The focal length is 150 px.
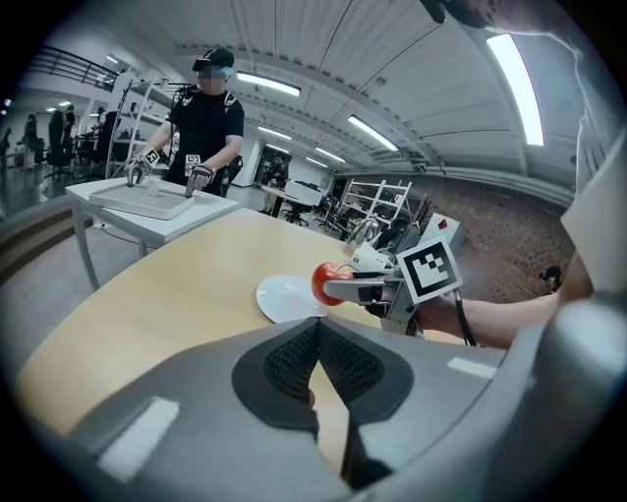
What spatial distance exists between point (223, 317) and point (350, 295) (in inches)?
7.78

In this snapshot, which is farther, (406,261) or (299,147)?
(299,147)

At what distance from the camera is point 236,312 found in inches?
8.77

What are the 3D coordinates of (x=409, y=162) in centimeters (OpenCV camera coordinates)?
(231.1, -212.2, 289.0)

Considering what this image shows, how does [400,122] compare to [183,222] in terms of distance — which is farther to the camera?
[400,122]

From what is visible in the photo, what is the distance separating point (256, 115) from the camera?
141.25 inches

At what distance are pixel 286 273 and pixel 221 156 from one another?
75.1 centimetres

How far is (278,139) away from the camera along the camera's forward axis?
4.636 meters

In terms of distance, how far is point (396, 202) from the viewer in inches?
117.76

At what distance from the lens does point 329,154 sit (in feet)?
15.250

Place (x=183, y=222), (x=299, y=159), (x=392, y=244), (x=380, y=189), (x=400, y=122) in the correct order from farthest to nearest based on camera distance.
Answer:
(x=299, y=159) > (x=380, y=189) > (x=392, y=244) > (x=400, y=122) > (x=183, y=222)

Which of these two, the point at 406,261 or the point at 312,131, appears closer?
the point at 406,261

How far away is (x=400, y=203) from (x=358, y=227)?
9.276ft

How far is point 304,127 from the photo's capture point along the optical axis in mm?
3761

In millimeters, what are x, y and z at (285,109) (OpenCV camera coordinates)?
(-747, -3655, 2937)

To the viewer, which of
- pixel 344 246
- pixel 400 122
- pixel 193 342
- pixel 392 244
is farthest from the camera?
pixel 392 244

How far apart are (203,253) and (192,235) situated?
3.88 inches

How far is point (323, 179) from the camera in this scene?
203.67 inches

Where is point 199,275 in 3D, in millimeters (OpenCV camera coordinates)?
(-226, 49, 252)

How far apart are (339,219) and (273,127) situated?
4.018m

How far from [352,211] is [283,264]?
13.348 feet

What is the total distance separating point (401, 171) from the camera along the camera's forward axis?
355.8 centimetres

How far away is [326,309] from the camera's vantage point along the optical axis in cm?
30.9
